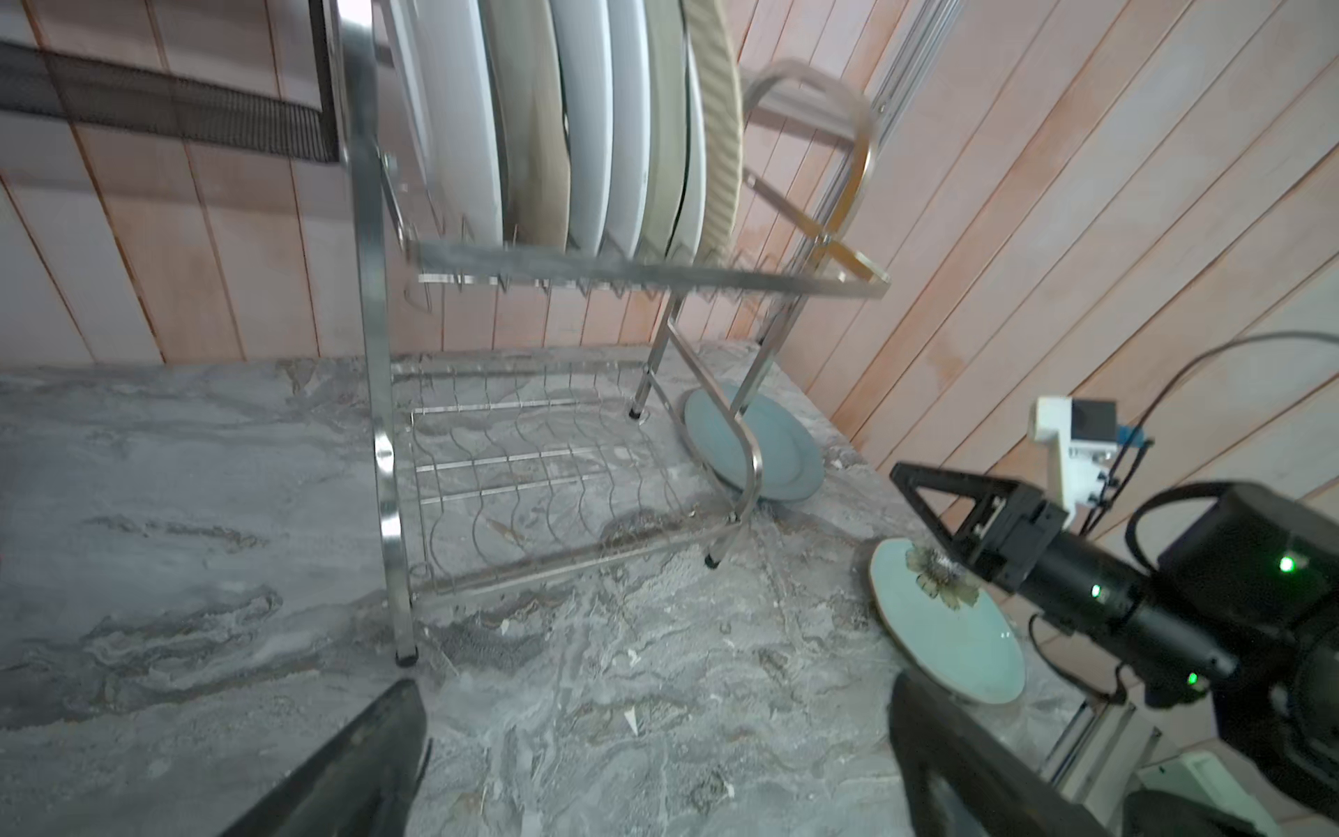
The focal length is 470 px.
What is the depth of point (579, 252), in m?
0.205
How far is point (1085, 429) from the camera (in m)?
0.335
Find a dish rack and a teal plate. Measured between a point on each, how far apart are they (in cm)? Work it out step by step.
Dish rack: at (551, 478), depth ≈ 54.4 cm
Teal plate: at (792, 457), depth ≈ 70.3 cm
Offset in the image plane ≈ 32.6 cm
Depth offset = 70.3 - 54.4 = 15.9 cm
Total distance = sqrt(offset in the image plane^2 + depth offset^2) = sqrt(32.6^2 + 15.9^2) = 36.3 cm
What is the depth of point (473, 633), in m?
0.401
